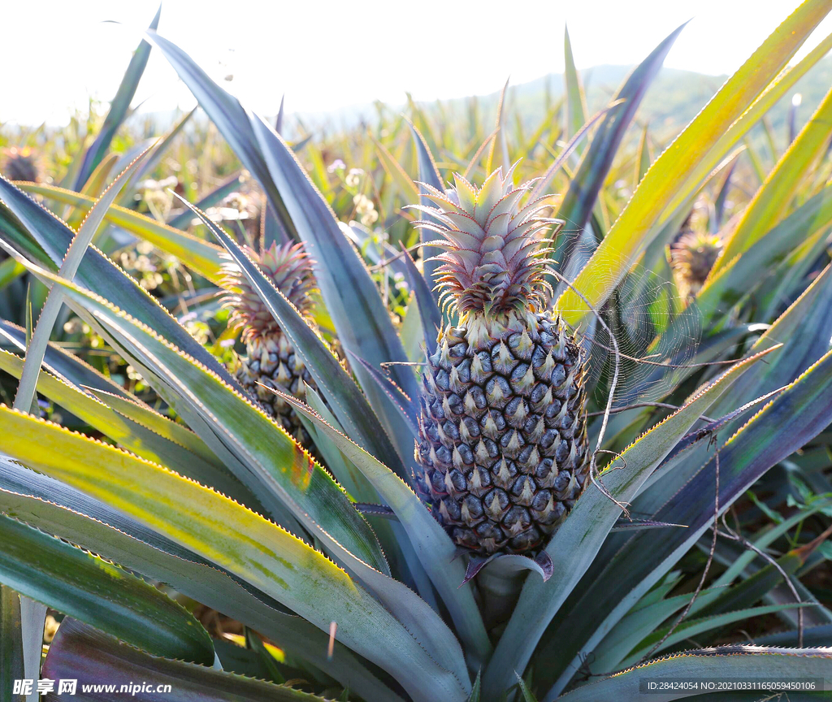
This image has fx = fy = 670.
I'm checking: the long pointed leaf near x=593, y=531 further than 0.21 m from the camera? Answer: Yes
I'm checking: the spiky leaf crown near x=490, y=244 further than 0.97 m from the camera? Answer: No
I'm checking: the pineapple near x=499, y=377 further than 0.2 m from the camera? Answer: Yes
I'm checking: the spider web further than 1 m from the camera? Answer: No
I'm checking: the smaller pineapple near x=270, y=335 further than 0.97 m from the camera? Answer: No
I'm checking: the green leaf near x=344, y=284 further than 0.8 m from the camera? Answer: No
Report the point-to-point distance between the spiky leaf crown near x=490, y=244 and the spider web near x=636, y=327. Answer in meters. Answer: Approximately 0.147 m
